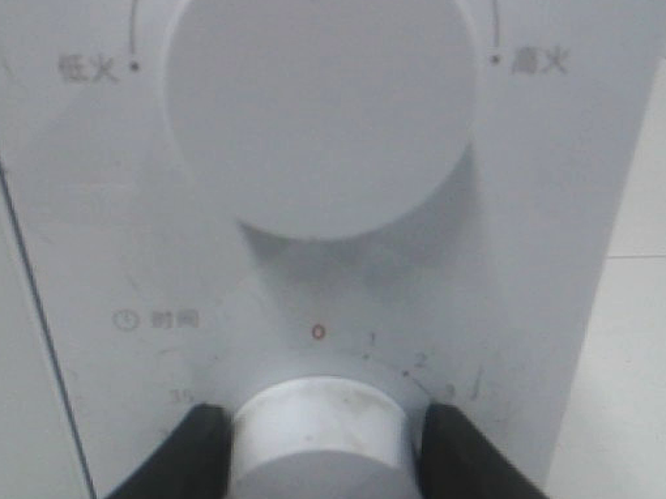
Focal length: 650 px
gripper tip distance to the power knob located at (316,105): 2.7 in.
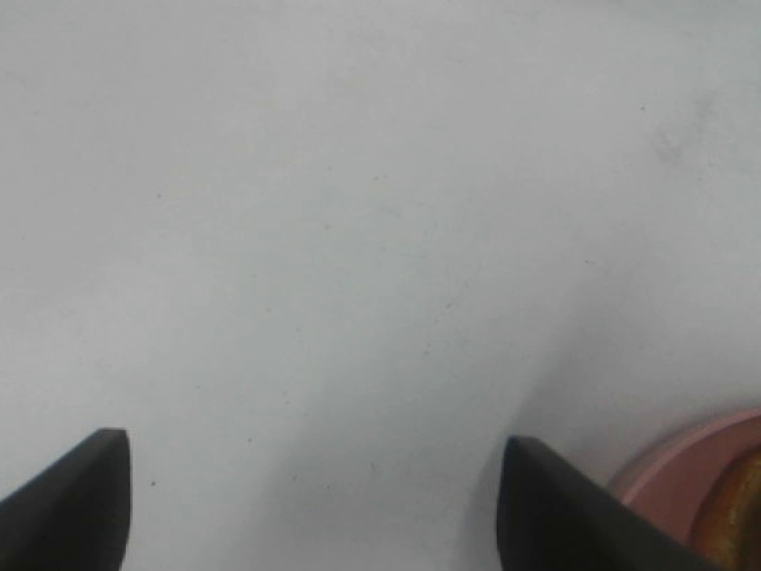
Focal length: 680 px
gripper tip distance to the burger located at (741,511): 7.9 in.
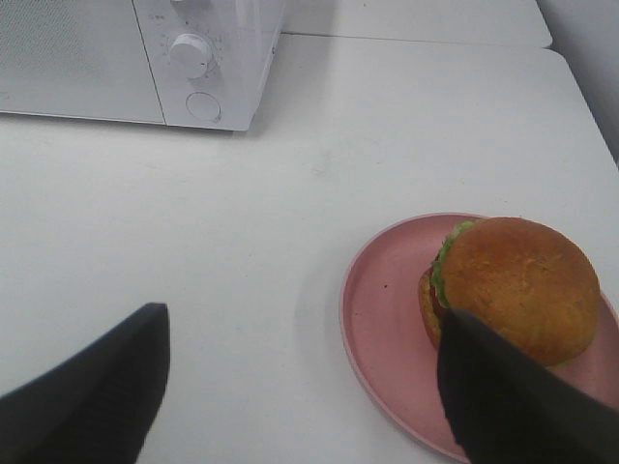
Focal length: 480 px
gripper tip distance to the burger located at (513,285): 8.1 in.
